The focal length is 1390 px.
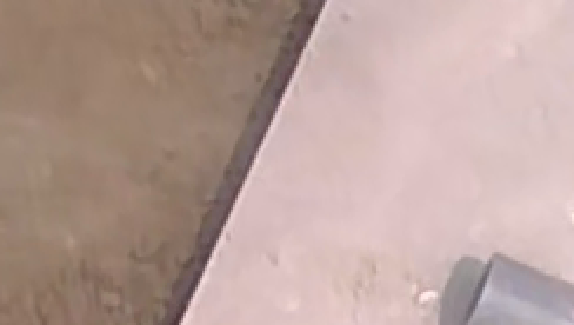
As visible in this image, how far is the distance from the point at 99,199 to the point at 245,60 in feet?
0.349

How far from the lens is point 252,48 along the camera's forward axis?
702 millimetres

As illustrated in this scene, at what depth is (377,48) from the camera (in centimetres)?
64.0

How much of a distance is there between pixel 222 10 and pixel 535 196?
0.642ft

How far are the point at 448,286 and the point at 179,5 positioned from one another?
21.8 centimetres

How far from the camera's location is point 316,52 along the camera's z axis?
633 mm

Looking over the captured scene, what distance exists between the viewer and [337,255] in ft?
1.918

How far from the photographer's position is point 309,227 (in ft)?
1.936

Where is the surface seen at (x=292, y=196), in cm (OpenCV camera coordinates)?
(0.2, 1.5, 59.6)

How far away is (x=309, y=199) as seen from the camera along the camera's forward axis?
596 mm

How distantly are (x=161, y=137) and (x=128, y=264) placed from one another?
0.230 ft

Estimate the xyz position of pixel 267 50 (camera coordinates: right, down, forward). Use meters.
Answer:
(-0.010, -0.056, 0.702)

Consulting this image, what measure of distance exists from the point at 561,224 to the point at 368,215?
0.086 metres

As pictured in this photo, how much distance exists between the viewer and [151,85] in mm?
683

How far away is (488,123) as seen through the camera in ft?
2.057

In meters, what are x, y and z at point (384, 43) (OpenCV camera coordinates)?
(0.045, -0.054, 0.642)

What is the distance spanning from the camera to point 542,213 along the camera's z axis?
1.993 ft

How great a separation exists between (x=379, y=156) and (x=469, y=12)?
92 millimetres
